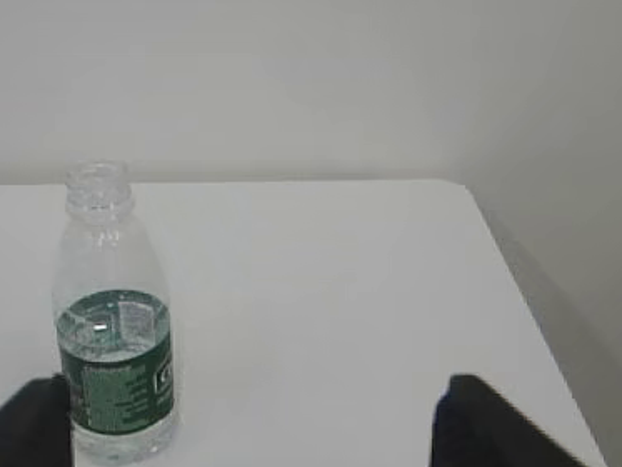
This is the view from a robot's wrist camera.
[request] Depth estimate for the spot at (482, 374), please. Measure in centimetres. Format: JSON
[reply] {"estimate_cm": 52.8}
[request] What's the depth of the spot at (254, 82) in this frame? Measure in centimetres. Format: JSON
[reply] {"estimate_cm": 66.5}
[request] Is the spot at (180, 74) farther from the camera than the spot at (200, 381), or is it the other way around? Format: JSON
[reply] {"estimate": "spot at (180, 74)"}
